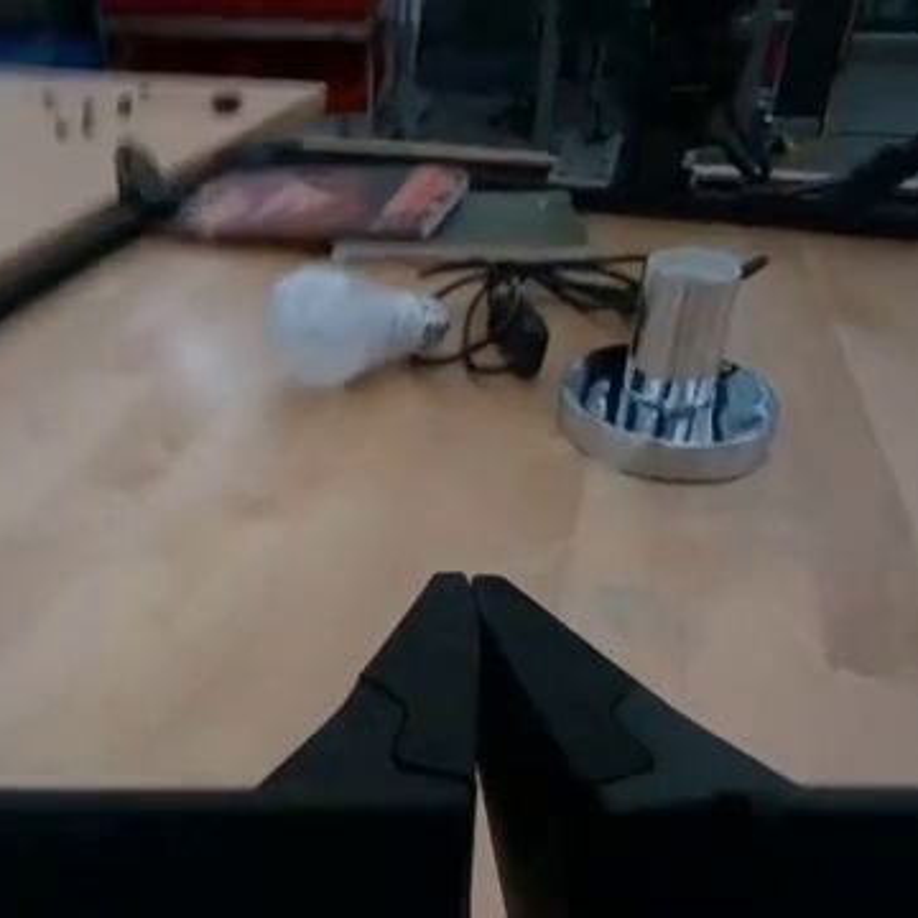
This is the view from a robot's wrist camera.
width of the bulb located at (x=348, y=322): 7cm
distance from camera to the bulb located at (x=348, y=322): 41cm
